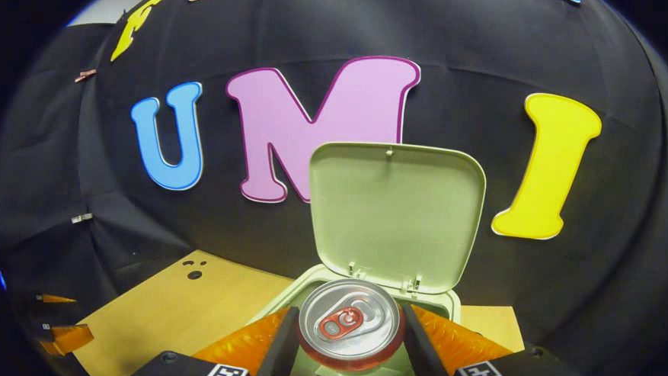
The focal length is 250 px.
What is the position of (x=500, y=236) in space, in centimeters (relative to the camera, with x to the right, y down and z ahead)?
(30.4, 9.4, 36.1)

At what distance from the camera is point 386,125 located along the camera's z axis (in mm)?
354

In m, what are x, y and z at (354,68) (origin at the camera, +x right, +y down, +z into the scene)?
(0.028, -0.210, 0.334)

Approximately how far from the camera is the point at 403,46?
0.973 ft

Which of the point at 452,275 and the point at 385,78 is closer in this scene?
the point at 452,275

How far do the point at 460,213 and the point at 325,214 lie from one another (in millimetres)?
154

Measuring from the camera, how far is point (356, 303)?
0.409 ft

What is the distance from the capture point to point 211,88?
42.6 cm

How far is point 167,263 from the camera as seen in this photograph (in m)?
0.778

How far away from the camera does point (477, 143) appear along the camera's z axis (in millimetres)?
318

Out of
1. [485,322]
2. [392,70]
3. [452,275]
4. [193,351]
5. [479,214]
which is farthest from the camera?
[485,322]

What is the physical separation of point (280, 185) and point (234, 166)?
11.8cm

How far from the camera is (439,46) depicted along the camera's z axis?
27.8 cm

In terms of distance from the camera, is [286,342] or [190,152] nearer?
[286,342]

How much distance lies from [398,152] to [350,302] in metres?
0.161

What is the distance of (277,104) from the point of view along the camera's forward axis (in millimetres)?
397

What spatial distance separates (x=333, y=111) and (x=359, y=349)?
0.358m

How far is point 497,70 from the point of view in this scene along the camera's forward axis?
25.8cm

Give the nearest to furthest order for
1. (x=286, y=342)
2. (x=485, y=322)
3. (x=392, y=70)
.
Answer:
(x=286, y=342) → (x=392, y=70) → (x=485, y=322)

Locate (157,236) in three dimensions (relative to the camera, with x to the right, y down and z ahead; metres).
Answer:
(-0.686, 0.188, 0.738)

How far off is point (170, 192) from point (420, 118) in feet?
2.264

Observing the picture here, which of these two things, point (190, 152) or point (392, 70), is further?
point (190, 152)

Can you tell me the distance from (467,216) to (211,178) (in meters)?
0.531
